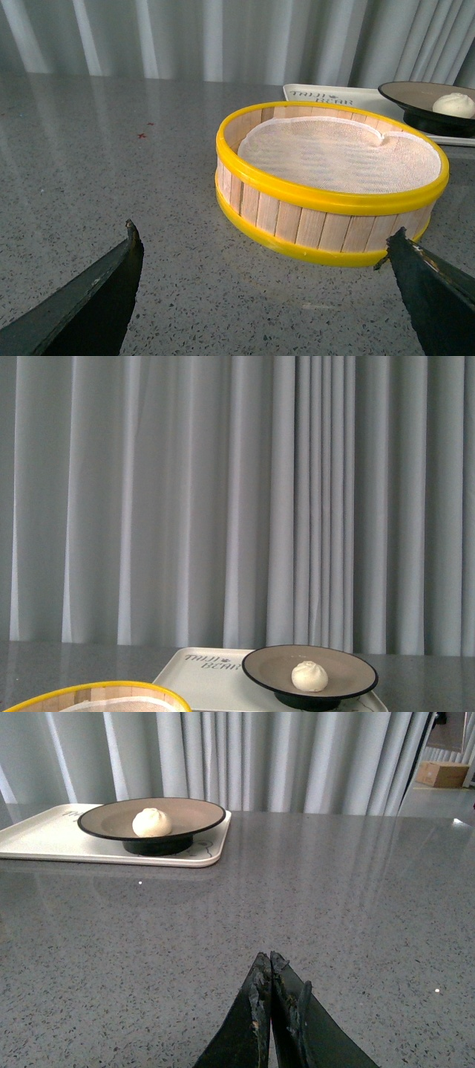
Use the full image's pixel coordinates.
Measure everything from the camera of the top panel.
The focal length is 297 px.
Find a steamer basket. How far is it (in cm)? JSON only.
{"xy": [330, 182], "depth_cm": 29.0}
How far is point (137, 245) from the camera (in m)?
0.09
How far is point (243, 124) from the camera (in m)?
0.35
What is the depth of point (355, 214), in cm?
20.7
